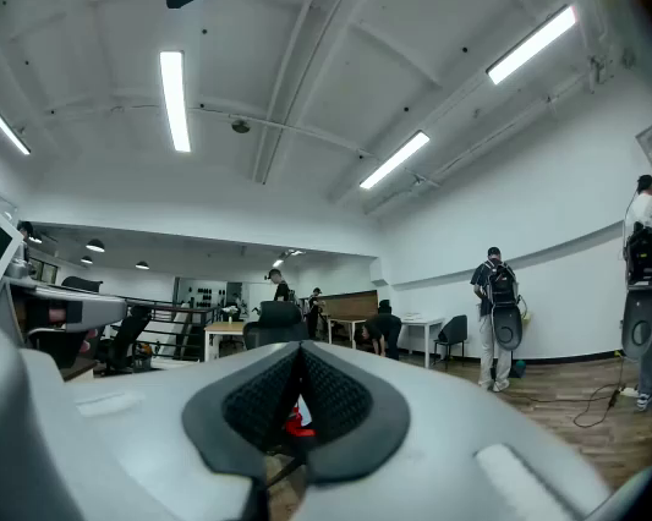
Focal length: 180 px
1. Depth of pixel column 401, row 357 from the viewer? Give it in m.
Roughly 3.358 meters from the viewpoint.
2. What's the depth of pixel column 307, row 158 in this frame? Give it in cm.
About 287.9 centimeters from the camera.
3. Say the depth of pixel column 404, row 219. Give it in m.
The camera is 3.842 meters from pixel column 404, row 219.
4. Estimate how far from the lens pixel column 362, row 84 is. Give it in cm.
About 170.8 centimeters.
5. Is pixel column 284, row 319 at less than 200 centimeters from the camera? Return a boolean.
True
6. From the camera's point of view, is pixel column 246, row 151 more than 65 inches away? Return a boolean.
True
